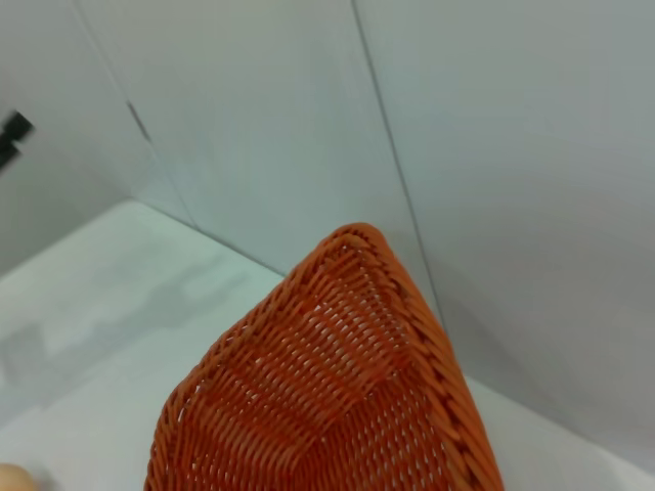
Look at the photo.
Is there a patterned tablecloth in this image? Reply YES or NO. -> NO.
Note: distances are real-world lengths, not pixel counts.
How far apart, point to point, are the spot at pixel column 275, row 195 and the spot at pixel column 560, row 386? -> Approximately 10.1 inches.
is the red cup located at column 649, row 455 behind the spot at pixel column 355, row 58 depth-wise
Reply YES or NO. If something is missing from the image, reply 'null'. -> null
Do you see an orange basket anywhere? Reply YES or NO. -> YES.
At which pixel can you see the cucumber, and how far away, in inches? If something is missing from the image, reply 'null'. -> null
